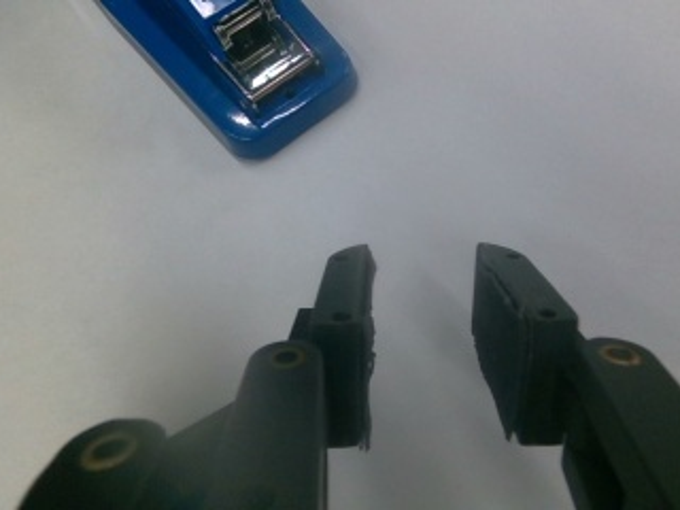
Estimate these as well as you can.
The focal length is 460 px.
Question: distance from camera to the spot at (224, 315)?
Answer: 13.9 cm

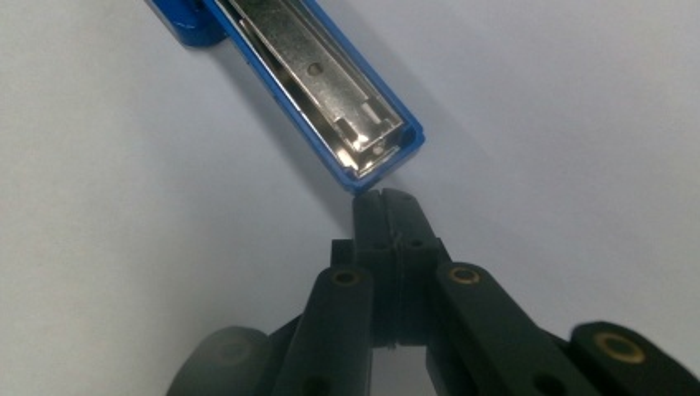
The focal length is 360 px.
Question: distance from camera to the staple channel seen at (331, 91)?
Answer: 9.4 cm

